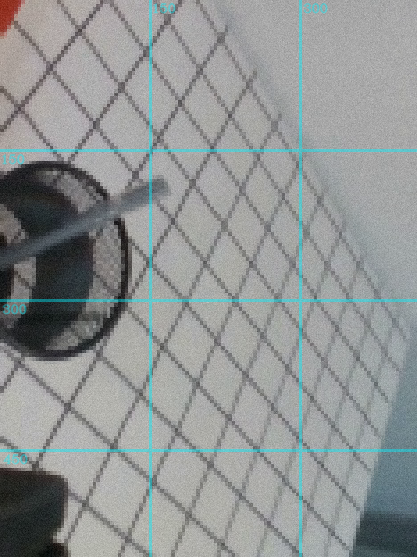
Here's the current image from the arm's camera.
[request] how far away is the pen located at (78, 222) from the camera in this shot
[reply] 13.0 inches.
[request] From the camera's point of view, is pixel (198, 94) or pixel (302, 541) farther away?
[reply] Pixel (302, 541).
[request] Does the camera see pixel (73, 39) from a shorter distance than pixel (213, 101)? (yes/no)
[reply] Yes.
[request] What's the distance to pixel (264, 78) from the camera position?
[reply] 24.6 inches.
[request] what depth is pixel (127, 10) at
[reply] 20.1 inches.
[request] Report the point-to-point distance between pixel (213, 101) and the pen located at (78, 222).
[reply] 11.2 inches.
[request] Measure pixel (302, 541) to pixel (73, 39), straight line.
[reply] 17.9 inches.
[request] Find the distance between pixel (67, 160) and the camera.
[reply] 18.2 inches.
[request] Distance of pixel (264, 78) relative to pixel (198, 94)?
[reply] 3.3 inches.
